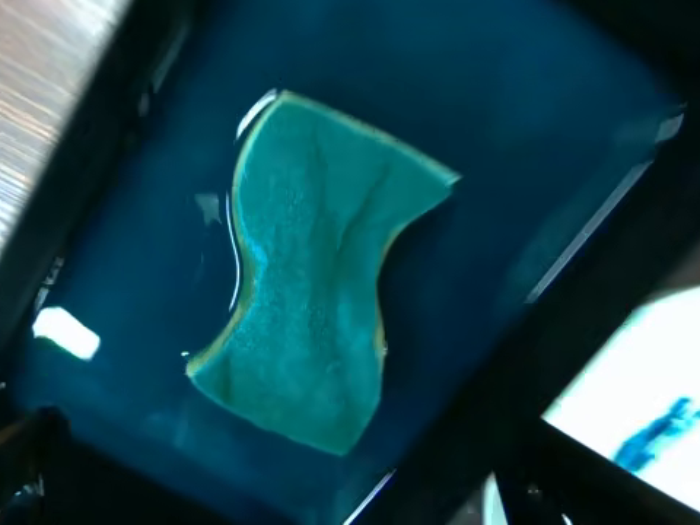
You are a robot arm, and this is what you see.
Quick sanity check: is the sponge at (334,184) closer than 0.05 meters to the end effector tips?
A. Yes
B. No

B

